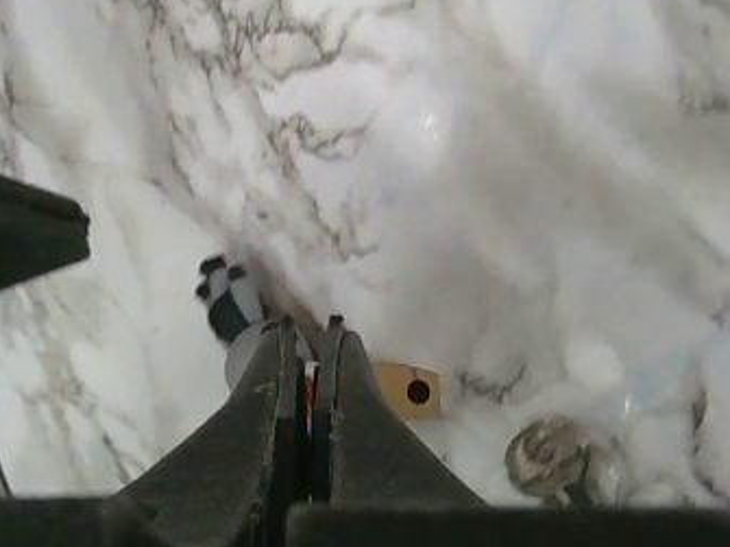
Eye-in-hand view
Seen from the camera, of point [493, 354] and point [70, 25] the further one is point [70, 25].
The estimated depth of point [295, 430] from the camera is 10 centimeters.
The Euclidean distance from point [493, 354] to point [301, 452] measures 12 centimeters.
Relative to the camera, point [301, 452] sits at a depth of 10 centimeters.
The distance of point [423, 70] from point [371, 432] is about 14 centimeters.
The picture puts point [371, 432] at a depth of 10 centimeters.
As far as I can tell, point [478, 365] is 21 centimeters from the camera.
